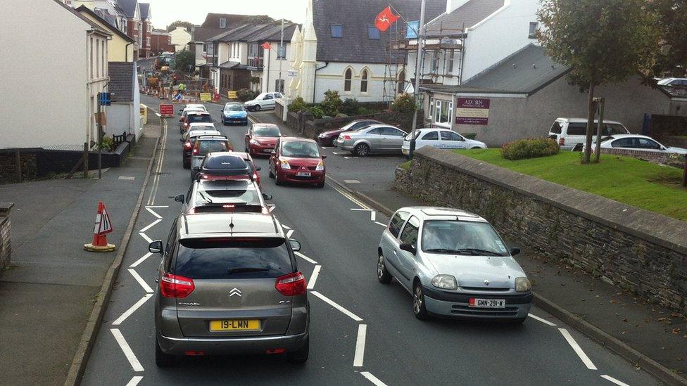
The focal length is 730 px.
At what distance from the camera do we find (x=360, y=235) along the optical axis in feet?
63.2

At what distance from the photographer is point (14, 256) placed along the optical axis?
14438mm

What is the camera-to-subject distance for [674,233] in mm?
12141

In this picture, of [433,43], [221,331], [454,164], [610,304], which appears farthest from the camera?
[433,43]

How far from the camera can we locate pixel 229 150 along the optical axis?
98.5ft

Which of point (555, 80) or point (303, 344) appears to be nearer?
point (303, 344)

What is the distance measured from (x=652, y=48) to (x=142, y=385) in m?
17.6

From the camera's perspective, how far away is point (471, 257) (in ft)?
39.1

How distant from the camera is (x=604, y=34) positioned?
18453mm

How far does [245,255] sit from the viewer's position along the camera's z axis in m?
8.65

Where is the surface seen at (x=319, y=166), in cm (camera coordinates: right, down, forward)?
(-93, -102, 2792)

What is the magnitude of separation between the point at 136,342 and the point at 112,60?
1911 inches

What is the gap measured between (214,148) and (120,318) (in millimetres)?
18528

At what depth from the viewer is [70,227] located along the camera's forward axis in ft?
59.3

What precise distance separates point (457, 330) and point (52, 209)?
13922 millimetres

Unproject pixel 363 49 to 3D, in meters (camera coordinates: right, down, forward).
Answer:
(1.81, -12.93, 65.62)

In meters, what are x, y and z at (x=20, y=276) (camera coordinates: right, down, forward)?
(-5.64, 1.46, 12.73)

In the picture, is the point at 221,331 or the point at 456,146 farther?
the point at 456,146

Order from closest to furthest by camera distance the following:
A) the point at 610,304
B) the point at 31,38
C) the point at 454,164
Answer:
the point at 610,304 → the point at 454,164 → the point at 31,38

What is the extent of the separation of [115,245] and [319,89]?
4940 cm

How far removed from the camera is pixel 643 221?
13.1 metres

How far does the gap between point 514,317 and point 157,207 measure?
14.2 m

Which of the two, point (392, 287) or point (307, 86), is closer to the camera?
point (392, 287)
